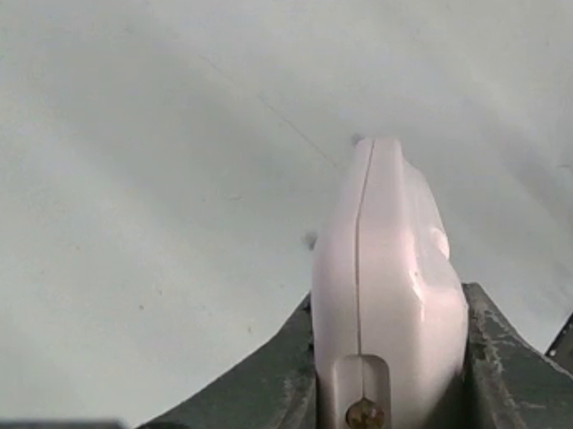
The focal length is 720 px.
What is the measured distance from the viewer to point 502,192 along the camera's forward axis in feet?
1.77

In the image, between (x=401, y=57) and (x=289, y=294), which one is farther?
(x=401, y=57)

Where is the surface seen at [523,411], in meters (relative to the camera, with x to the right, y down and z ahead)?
(0.026, 0.022, 0.077)

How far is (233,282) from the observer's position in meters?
0.47

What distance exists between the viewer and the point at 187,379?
451 mm

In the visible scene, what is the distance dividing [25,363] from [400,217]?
37.0 cm

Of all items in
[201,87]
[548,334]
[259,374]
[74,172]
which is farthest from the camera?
[548,334]

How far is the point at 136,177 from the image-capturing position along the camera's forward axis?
0.47 meters

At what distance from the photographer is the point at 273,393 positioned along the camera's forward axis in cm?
8.8

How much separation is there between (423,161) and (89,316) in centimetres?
24.9

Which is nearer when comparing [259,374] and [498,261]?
[259,374]

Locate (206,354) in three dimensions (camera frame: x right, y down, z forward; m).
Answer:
(-0.047, 0.086, 0.458)

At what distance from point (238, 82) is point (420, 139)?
13.9 centimetres

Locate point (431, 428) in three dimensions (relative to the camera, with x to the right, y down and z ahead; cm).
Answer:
(2.1, 3.0, 9.9)

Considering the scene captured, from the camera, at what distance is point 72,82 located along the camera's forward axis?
1.540 ft

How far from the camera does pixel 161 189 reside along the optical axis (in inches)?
18.52

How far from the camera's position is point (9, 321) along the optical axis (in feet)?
1.42

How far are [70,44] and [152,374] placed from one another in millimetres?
210

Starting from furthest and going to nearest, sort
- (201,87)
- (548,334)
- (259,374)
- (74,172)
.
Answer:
(548,334), (201,87), (74,172), (259,374)

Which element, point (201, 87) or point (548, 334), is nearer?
point (201, 87)

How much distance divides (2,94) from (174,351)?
7.22 inches

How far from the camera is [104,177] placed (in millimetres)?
463

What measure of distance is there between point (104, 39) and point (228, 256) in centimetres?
15.9
